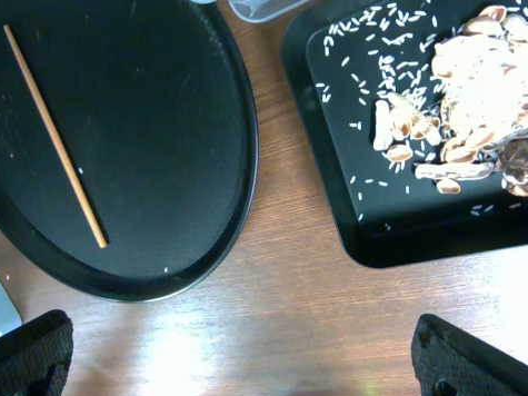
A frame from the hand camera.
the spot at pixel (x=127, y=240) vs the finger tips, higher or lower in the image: higher
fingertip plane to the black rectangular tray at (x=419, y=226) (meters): 0.178
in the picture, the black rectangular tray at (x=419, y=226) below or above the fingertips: above
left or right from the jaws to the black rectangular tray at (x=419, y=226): right
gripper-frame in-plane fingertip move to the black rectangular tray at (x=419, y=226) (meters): 0.140 right, then 0.066 down
